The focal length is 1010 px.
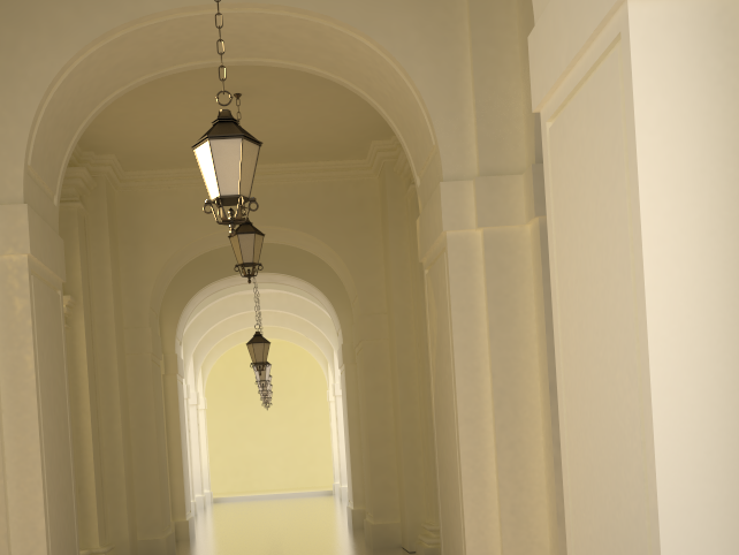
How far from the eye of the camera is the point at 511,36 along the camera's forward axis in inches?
363

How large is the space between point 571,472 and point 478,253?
376 centimetres

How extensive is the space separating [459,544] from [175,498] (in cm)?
1326

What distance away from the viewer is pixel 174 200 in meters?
17.4

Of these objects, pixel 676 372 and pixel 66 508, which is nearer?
pixel 676 372

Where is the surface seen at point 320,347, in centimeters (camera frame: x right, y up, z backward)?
(-167, -238, -3469)

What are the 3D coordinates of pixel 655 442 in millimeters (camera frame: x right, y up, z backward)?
(1210, -697, -4270)

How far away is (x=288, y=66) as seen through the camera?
10512 millimetres

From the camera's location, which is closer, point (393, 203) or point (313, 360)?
point (393, 203)

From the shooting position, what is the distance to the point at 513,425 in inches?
341

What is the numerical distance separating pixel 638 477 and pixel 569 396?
1051 millimetres

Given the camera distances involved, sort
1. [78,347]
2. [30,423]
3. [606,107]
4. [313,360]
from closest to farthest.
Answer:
[606,107] → [30,423] → [78,347] → [313,360]

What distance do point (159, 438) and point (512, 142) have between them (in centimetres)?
1022

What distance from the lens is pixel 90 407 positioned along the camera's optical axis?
49.3 ft

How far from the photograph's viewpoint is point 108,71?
9717 millimetres

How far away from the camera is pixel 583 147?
5.19m

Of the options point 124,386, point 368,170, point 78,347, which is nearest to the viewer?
point 78,347

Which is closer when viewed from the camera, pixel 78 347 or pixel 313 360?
pixel 78 347

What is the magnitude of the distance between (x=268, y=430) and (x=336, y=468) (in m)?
6.27

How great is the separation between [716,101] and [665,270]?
2.44ft

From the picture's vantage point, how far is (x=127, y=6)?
907 centimetres

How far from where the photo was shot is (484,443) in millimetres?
8709

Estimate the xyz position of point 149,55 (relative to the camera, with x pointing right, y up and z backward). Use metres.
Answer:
(-2.07, 2.04, -9.85)
